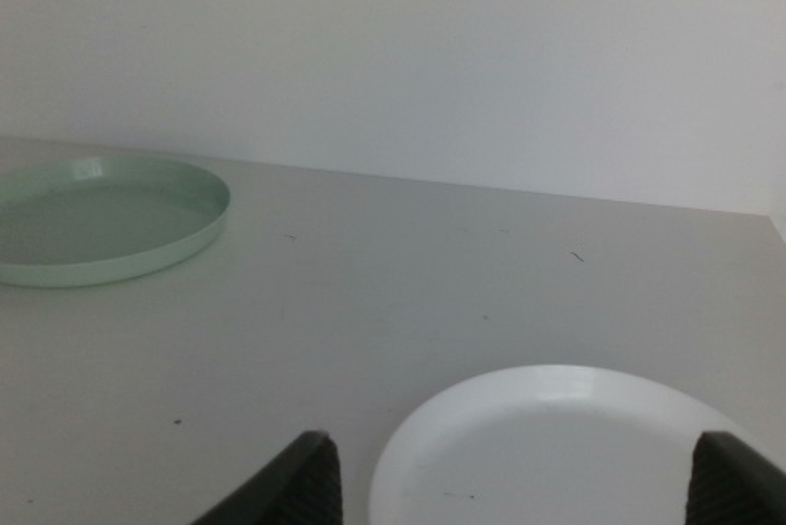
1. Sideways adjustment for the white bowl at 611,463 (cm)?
5.7cm right
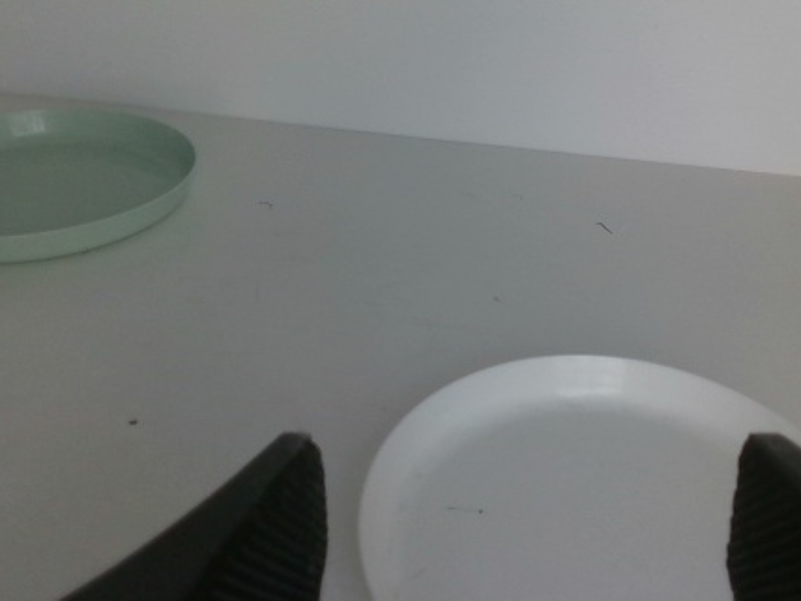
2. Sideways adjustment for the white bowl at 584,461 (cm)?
3.2cm right
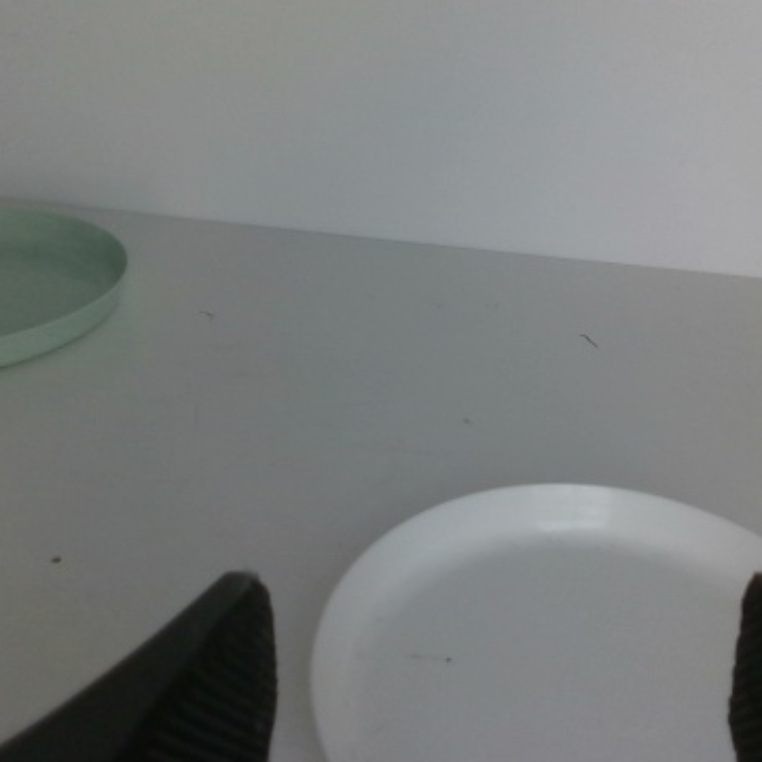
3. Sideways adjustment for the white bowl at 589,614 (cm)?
4.0cm right
